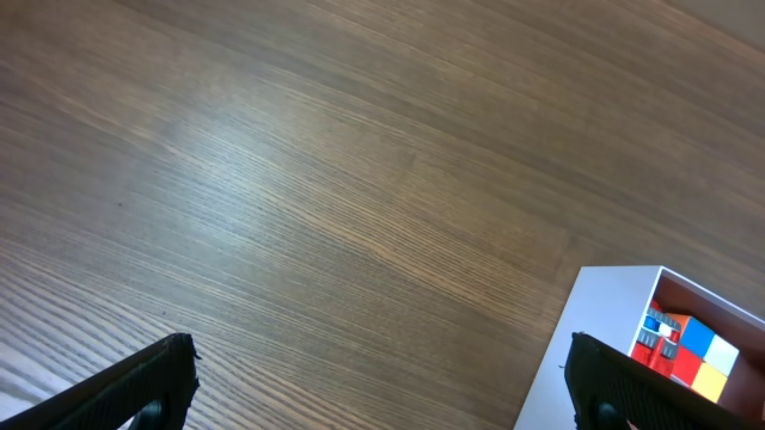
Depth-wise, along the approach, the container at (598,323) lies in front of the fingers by 158 mm.
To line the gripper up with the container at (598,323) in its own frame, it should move 165 mm to the right and 131 mm down.
